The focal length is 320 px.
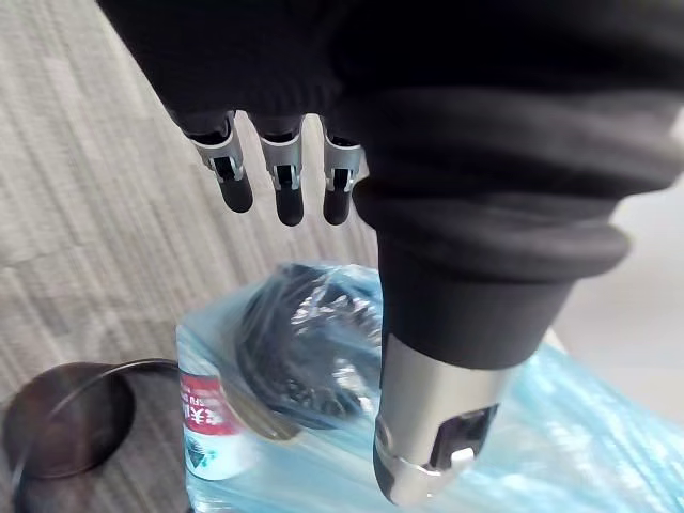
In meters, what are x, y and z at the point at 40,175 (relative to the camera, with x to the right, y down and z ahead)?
(-0.456, -0.134, 0.471)

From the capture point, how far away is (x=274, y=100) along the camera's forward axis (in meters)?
0.066

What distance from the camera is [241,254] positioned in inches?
29.48

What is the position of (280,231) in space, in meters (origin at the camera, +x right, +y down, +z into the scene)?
(-0.185, -0.094, 0.854)

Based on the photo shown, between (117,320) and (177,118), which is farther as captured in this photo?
(117,320)

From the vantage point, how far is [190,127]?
0.086m

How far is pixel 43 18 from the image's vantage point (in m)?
0.481

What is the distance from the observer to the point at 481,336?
0.062 metres

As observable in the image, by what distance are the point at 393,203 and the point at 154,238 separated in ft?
2.134

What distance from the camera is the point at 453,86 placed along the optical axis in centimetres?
4.9

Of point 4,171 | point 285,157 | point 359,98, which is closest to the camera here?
point 359,98

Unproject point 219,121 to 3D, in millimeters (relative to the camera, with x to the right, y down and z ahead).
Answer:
(-35, -39, 86)

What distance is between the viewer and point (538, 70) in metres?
0.045

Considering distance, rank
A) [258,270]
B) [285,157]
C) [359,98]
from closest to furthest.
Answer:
1. [359,98]
2. [285,157]
3. [258,270]

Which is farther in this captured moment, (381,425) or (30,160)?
(30,160)

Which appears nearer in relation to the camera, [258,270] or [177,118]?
[177,118]

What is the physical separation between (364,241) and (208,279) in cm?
63.7

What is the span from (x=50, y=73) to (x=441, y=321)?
2.328 feet

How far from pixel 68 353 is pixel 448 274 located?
0.626 metres

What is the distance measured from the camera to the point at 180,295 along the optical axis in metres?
0.628

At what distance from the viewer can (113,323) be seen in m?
0.536

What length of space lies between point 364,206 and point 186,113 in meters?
0.047
